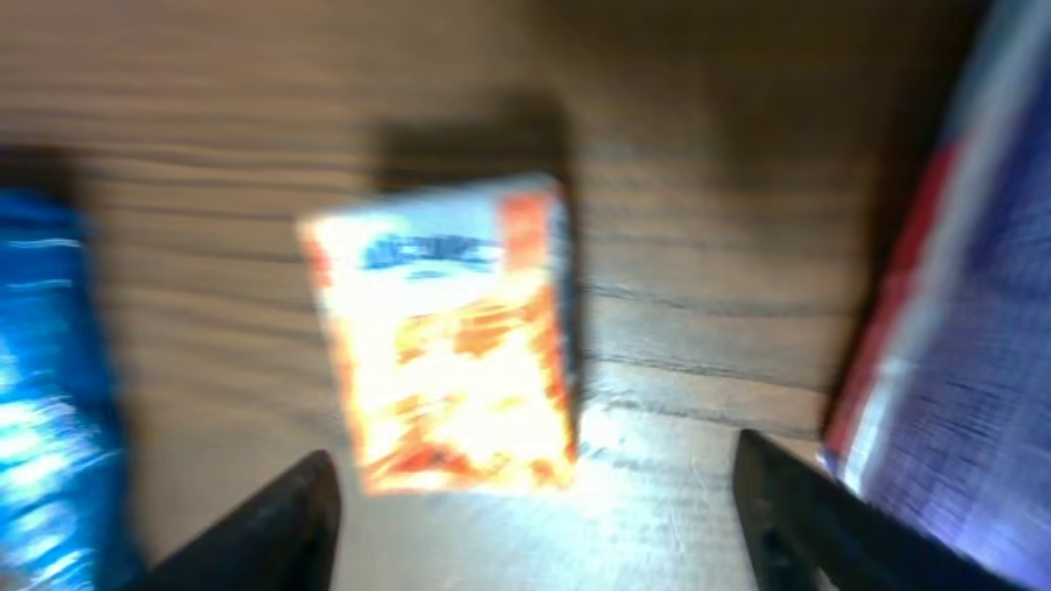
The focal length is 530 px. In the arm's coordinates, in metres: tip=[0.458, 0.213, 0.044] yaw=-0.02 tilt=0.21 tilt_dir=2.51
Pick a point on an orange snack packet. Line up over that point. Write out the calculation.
Orange snack packet: at (452, 335)
Going straight down, the gripper lands at: (539, 418)
Gap right in the image ≈ -0.018 m
Gap up in the image ≈ 0.019 m
Image right, in the arm's axes = (cos(yaw), sin(yaw)) = (cos(-0.02), sin(-0.02)) = (1.000, -0.020)
Image up, in the arm's axes = (-sin(yaw), cos(yaw)) = (0.020, 1.000)
Move = gap right · image right + gap up · image up = -0.018 · (1.000, -0.020) + 0.019 · (0.020, 1.000) = (-0.018, 0.019) m
Target = tip + move = (0.458, 0.213) + (-0.018, 0.019) = (0.440, 0.232) m
Length of the move = √((-0.018)² + 0.019²) = 0.026 m
Lined up to begin with (within 0.02 m)? 0.026 ≥ 0.02, so no
